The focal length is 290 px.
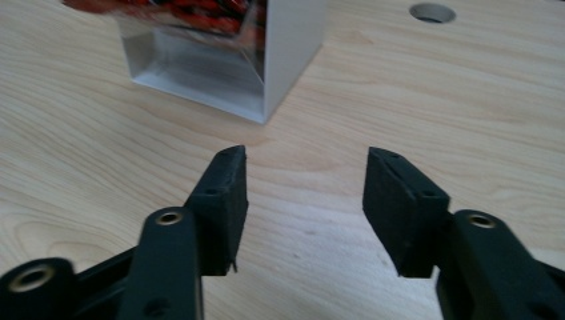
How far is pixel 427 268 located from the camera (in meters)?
0.08

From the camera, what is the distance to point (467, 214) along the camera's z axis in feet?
0.23

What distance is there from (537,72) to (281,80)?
0.23 metres

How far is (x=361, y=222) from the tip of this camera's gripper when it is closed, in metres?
0.07

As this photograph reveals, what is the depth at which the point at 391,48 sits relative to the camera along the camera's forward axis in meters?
0.28

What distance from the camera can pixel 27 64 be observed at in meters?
0.28

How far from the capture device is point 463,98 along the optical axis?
0.23 metres

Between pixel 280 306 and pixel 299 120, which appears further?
pixel 299 120

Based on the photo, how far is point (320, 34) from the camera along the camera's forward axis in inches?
10.63

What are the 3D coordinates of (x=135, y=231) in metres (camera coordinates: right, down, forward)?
(-0.086, 0.042, 0.171)

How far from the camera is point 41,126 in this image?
230 mm

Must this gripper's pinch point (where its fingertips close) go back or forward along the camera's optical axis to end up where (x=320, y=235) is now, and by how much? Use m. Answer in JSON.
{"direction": "forward", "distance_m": 0.053}

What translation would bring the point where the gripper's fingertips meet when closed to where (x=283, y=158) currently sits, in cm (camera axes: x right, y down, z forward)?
(-0.8, -1.0, 8.8)

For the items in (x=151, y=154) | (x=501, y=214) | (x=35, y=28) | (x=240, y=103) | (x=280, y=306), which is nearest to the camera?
(x=280, y=306)

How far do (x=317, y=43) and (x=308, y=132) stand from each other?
0.11 meters

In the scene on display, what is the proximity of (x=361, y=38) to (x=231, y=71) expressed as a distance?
0.14 meters

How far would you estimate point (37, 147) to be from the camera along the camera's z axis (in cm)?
21.5

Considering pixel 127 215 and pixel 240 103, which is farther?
pixel 240 103

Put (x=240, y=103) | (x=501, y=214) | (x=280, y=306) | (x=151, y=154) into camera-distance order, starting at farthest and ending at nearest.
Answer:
1. (x=240, y=103)
2. (x=151, y=154)
3. (x=501, y=214)
4. (x=280, y=306)

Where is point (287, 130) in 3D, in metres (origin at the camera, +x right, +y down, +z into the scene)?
(0.004, -0.023, 0.217)

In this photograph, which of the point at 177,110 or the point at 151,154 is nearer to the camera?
the point at 151,154

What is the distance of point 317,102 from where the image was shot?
23.5 cm

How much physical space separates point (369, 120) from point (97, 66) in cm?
26.0

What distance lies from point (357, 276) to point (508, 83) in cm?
21.9

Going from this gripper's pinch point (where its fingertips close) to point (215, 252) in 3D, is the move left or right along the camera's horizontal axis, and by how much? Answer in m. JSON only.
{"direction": "left", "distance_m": 0.027}

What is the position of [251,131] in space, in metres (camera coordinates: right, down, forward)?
(-0.022, -0.022, 0.217)

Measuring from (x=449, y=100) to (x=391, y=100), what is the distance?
1.85 inches
